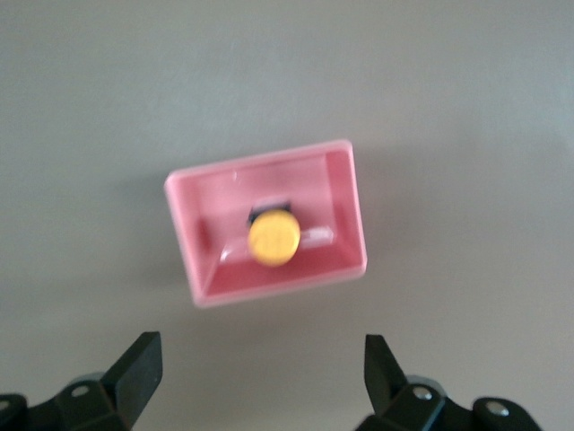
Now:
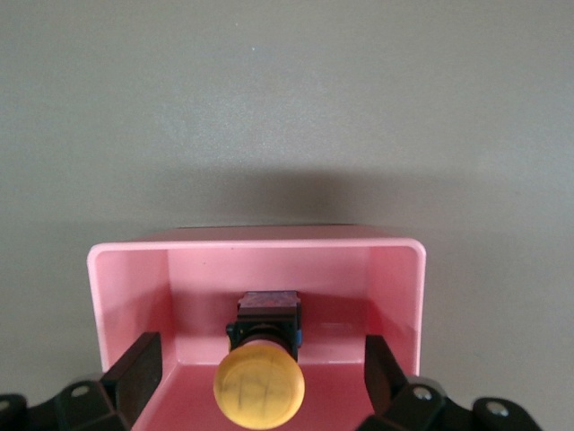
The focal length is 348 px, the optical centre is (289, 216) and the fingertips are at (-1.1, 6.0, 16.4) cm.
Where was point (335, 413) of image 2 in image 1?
[321, 263]
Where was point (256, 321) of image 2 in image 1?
[265, 208]
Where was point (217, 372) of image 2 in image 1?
[250, 232]
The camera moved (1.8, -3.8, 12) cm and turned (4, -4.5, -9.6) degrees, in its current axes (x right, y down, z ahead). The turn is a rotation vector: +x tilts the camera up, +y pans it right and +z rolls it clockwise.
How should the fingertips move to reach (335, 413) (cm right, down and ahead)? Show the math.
In image 1: (321, 263)
Lens distortion: small
Without the rotation = (321, 263) rotated by (-4, 4.5, 9.6) degrees = (339, 296)
Shift in y = 296 - 413 = -117 px
Pixels from centre = 296 - 216 = 80 px
Depth = (focal length * move down - pixels from centre * move ahead) / shift = (348 * (-3.8) - 80 * 12) / (-117) = (-1322.4 - 960) / (-117) = -2282.4 / (-117) = 19.5 cm
Right of the camera = (x - centre x) * depth / focal length = (335 - 289) * 19.5 / 348 = 2.6 cm
Down from the camera = (y - centre y) * depth / focal length = (413 - 216) * 19.5 / 348 = 11.0 cm
Offset = (right, down, depth) - fingertips = (2.6, 11.0, 19.5) - (-1.1, 6.0, 16.4) = (3.7, 5.0, 3.1) cm
Would closing now pinch that exact spot? no
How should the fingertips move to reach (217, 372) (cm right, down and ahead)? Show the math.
In image 1: (250, 232)
Lens distortion: small
Without the rotation = (250, 232) rotated by (-4, 4.5, 9.6) degrees = (273, 252)
Shift in y = 252 - 372 = -120 px
Pixels from centre = 252 - 216 = 36 px
Depth = (focal length * move down - pixels from centre * move ahead) / shift = (348 * (-3.8) - 36 * 12) / (-120) = (-1322.4 - 432) / (-120) = -1754.4 / (-120) = 14.6 cm
Right of the camera = (x - centre x) * depth / focal length = (217 - 289) * 14.6 / 348 = -3.0 cm
Down from the camera = (y - centre y) * depth / focal length = (372 - 216) * 14.6 / 348 = 6.5 cm
Offset = (right, down, depth) - fingertips = (-3.0, 6.5, 14.6) - (-1.1, 6.0, 16.4) = (-1.9, 0.5, -1.8) cm
Would closing now pinch that exact spot? yes
